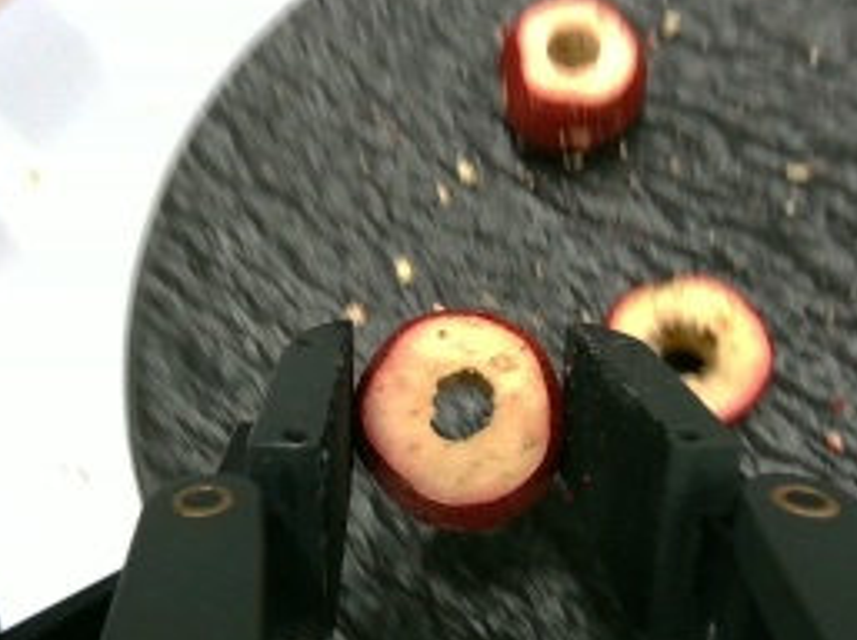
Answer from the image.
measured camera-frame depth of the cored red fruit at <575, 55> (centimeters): 15
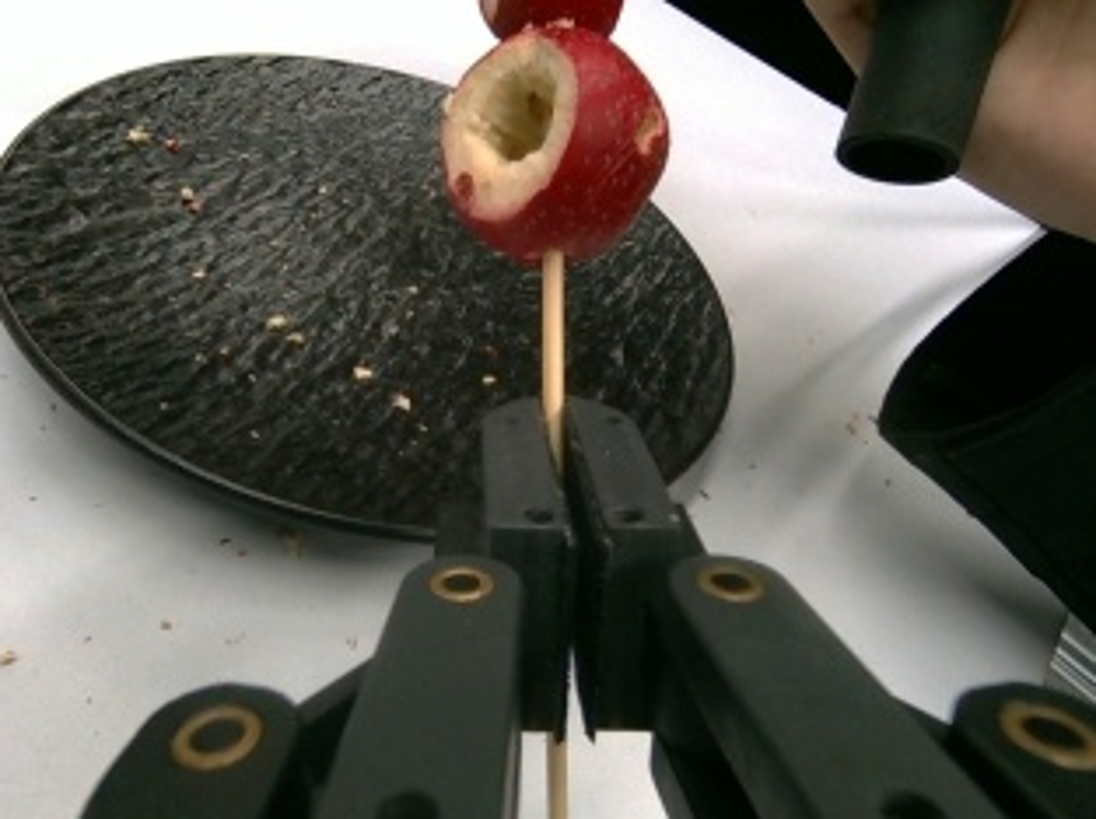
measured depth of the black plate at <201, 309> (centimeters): 19
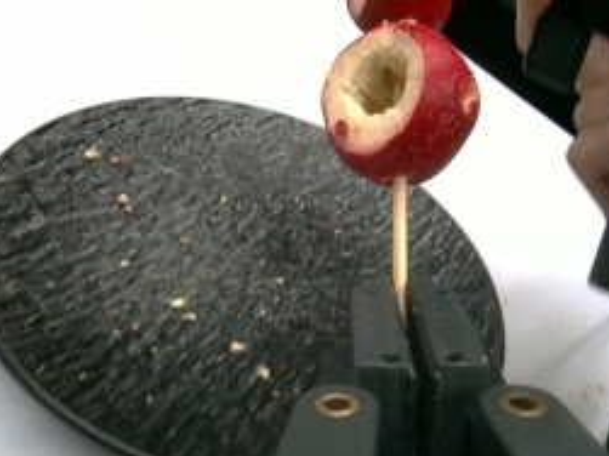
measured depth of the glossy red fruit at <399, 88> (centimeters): 9
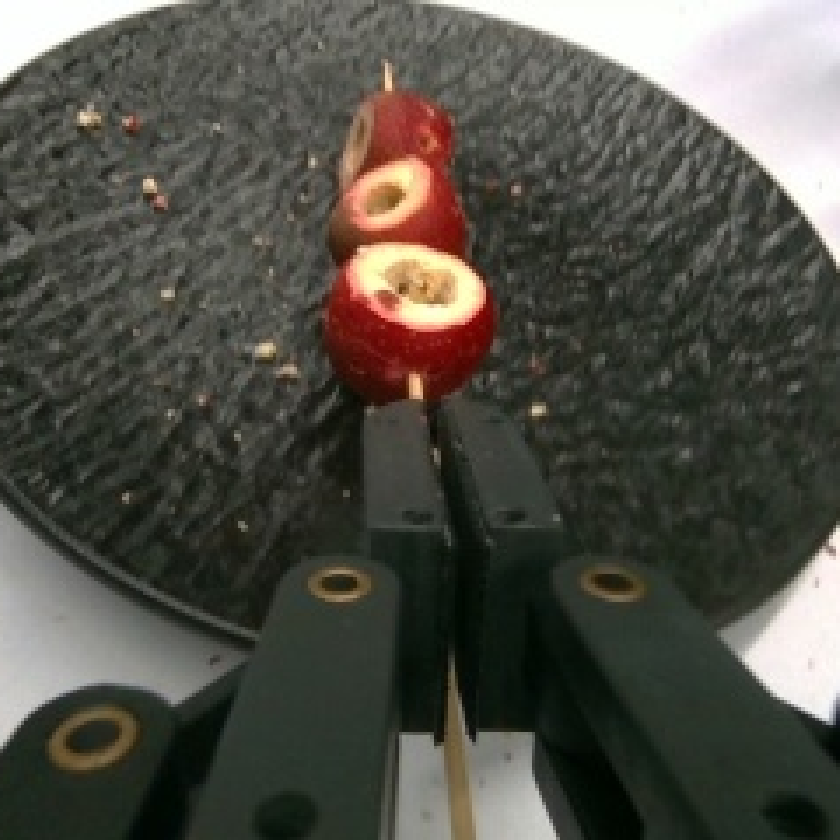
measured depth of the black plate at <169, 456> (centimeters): 13
